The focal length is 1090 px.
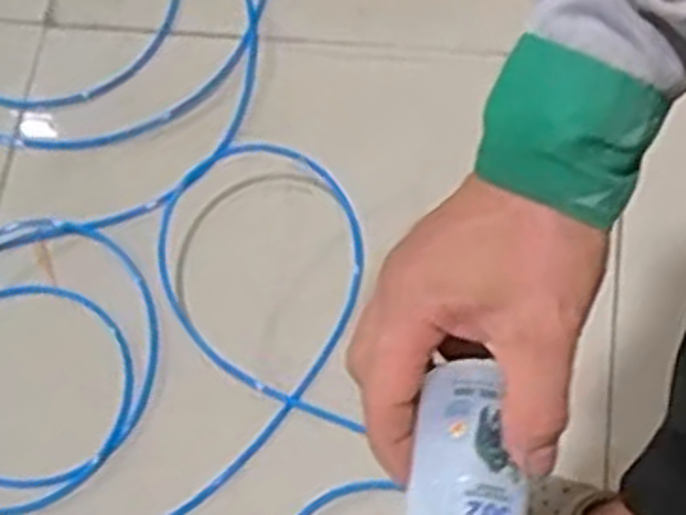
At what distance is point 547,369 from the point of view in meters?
0.39

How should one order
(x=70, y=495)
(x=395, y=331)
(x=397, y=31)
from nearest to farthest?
(x=395, y=331) < (x=70, y=495) < (x=397, y=31)

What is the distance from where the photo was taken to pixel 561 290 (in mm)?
390

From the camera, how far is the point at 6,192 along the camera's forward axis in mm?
1453

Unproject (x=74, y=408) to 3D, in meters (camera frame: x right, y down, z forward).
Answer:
(-0.318, 0.183, 1.338)

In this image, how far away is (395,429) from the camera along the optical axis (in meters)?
0.42

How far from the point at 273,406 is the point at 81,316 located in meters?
0.27

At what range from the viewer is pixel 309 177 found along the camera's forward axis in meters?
1.42

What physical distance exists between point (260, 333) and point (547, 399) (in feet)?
3.15

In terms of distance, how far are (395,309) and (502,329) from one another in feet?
0.13

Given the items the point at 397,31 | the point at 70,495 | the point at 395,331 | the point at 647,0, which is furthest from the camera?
the point at 397,31

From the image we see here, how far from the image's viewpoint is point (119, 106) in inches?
57.84

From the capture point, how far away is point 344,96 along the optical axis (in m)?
1.50

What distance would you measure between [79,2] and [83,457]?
2.147 ft

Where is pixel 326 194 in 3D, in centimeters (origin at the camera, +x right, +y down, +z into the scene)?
(-1.9, -7.8, 140.8)

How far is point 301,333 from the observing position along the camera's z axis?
1330 millimetres

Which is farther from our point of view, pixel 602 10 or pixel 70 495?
pixel 70 495

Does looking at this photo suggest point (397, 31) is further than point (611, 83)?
Yes

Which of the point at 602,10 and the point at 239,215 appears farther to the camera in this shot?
the point at 239,215

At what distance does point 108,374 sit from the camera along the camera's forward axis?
135.3cm

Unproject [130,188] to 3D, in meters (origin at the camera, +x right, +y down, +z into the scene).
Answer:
(-0.273, -0.086, 1.478)

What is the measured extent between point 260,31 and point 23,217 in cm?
39.6

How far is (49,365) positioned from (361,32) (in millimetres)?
607
